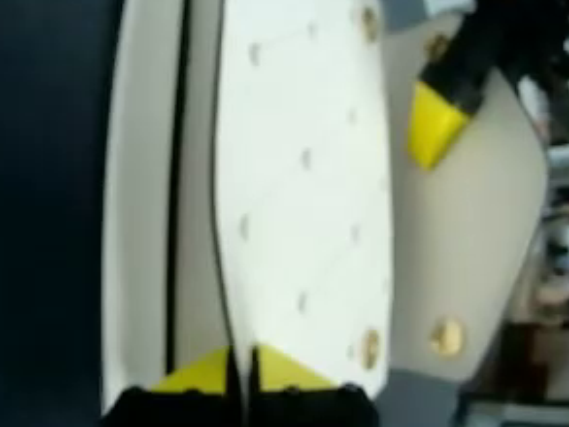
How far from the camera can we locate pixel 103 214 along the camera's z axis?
12.7 centimetres

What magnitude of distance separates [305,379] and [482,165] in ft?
0.438

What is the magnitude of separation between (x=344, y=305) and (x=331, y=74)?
8.9cm

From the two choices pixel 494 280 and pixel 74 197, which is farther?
pixel 494 280

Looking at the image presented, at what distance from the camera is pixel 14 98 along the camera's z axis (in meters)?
0.103

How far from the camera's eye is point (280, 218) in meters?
0.122

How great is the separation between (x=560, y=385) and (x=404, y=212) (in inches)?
204.68

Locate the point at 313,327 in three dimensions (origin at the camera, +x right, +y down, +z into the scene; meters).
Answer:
(0.010, 0.039, 0.137)

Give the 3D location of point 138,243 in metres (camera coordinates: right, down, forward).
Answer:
(-0.048, 0.010, 0.131)

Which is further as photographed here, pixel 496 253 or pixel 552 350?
pixel 552 350

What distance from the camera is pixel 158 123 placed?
13.8 cm

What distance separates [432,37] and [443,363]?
166 mm

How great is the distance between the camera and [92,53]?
0.124 metres

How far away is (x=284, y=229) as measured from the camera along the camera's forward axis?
124 millimetres

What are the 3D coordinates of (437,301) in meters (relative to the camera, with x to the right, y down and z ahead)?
(0.074, 0.042, 0.186)

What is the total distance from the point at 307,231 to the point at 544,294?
197.67 inches

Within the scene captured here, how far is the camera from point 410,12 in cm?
39.2

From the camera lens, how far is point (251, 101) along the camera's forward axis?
11.3 cm

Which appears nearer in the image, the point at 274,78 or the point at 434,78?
the point at 274,78

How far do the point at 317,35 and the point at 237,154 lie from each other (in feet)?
0.228

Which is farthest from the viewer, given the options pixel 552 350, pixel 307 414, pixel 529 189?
pixel 552 350

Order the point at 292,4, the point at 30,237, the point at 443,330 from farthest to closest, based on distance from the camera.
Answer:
the point at 443,330, the point at 292,4, the point at 30,237

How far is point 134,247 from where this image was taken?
0.130m
